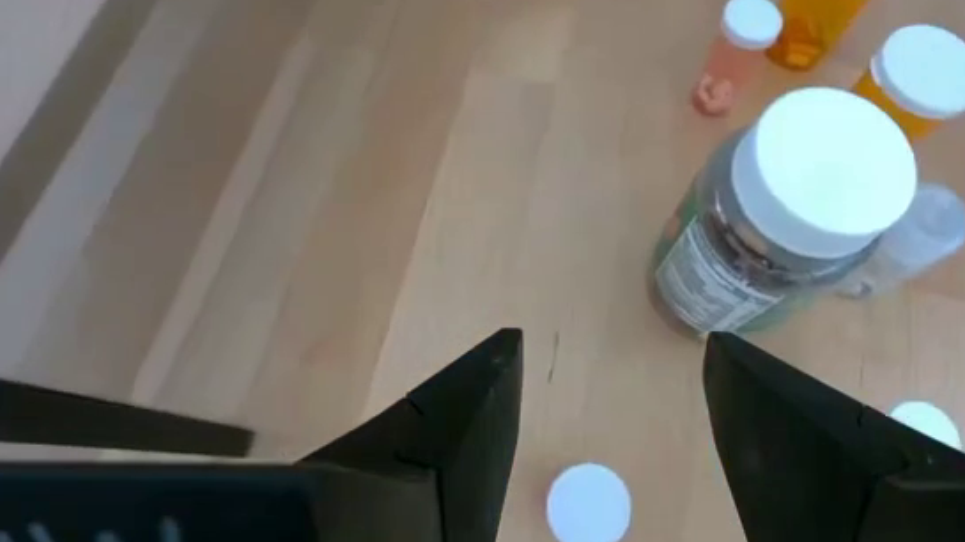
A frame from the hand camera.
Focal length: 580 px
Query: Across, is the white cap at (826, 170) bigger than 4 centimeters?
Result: Yep.
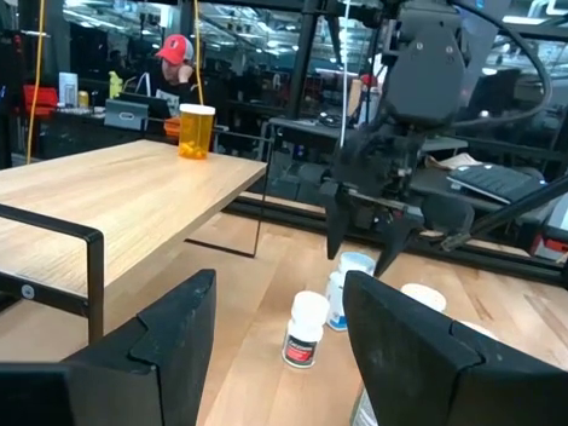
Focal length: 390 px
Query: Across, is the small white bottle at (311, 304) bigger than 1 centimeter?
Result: Yep.
